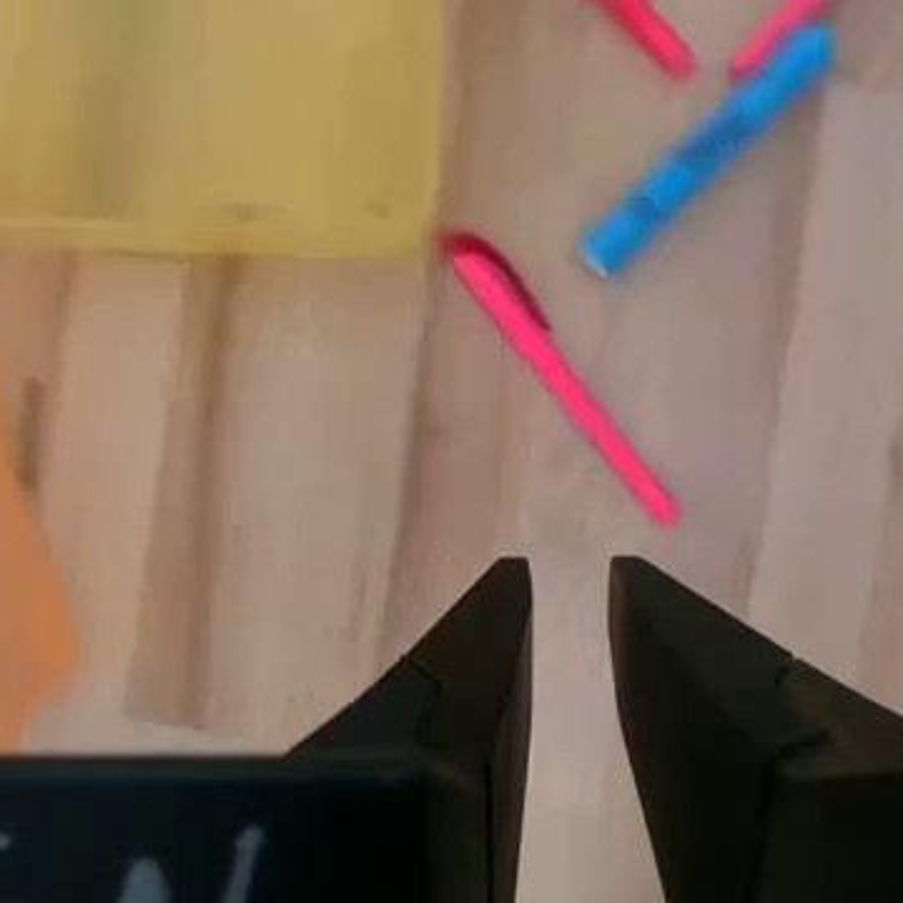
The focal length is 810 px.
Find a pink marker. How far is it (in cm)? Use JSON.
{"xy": [480, 264], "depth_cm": 30.2}
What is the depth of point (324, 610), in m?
0.313
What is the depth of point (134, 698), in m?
0.312
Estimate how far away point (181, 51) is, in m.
0.306
